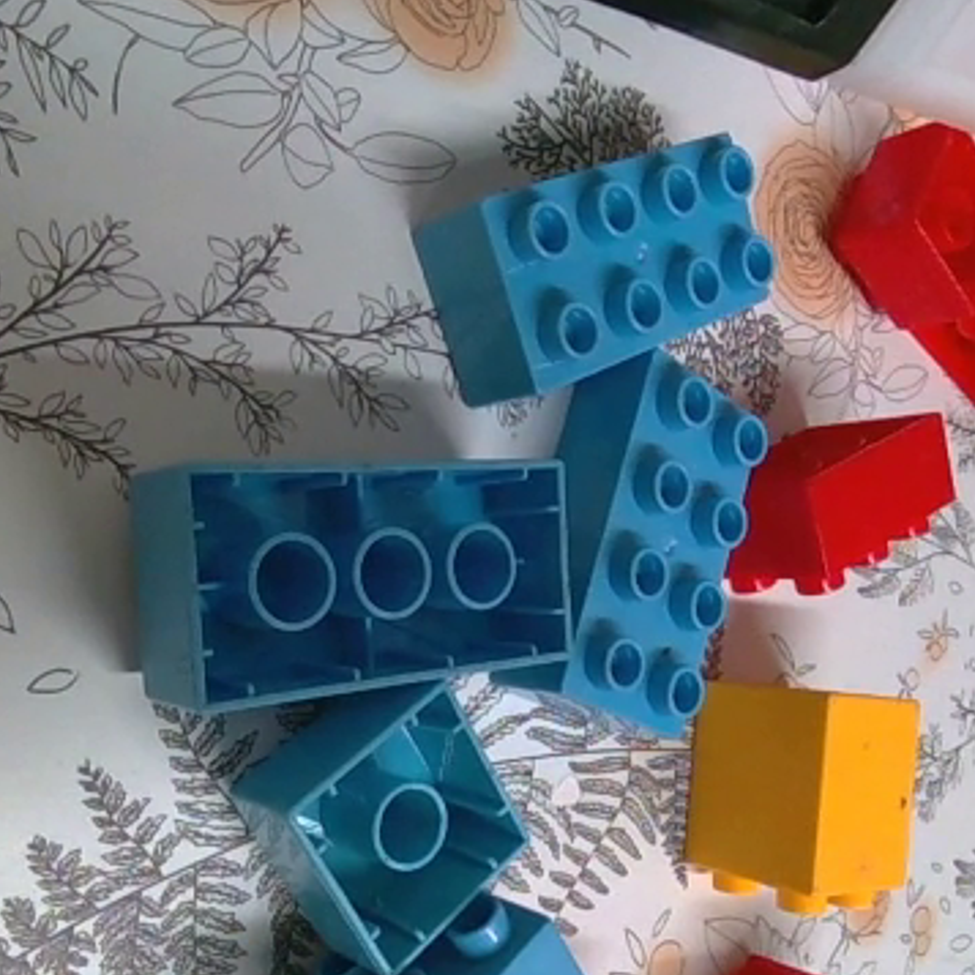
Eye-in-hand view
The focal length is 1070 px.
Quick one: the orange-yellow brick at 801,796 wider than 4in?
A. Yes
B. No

B.

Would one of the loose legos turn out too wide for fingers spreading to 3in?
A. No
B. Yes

A.

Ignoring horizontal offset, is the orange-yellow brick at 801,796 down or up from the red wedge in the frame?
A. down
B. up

A.

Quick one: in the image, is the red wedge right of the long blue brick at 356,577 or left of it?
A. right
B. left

A.

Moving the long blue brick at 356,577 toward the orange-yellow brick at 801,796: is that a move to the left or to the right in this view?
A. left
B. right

B.

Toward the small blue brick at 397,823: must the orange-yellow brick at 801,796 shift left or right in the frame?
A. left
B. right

A.

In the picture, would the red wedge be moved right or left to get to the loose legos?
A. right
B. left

B.

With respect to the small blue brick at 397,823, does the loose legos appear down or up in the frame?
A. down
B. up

B.

